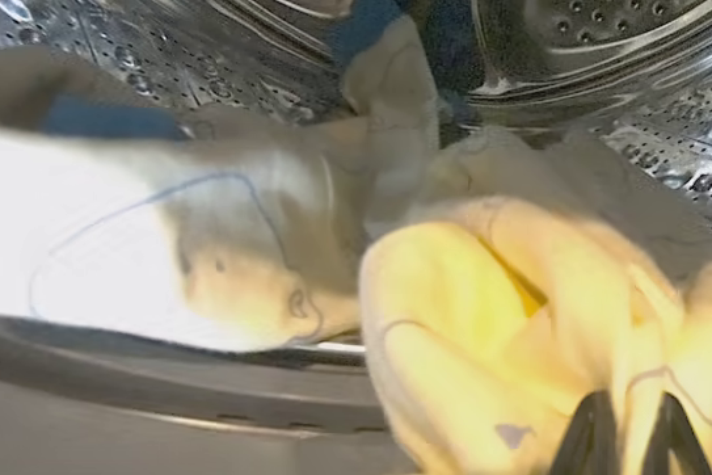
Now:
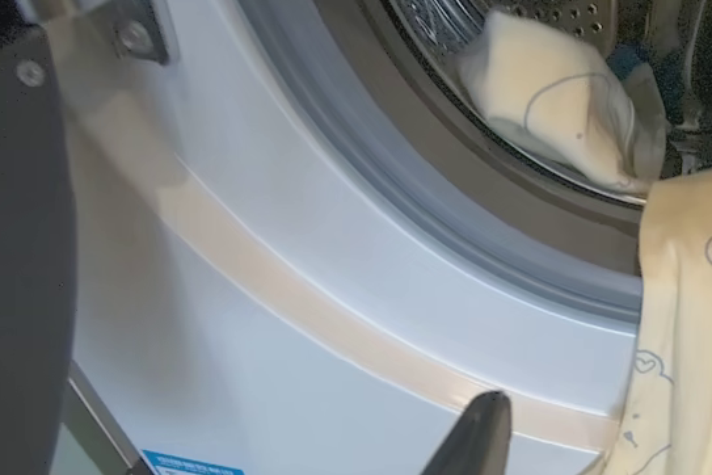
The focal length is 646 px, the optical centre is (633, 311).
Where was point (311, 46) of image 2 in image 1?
out of view
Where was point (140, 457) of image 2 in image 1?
out of view
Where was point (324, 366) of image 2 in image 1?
out of view
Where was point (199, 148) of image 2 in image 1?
out of view
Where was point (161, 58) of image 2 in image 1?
out of view
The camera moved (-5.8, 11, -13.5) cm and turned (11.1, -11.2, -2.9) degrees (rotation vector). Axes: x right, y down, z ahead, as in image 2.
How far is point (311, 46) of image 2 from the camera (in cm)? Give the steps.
Same point in image 1: out of view, so can't triangulate
Depth by eye ≈ 22.6 cm
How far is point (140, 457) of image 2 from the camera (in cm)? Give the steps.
Same point in image 1: out of view, so can't triangulate
Depth by eye ≈ 40.8 cm
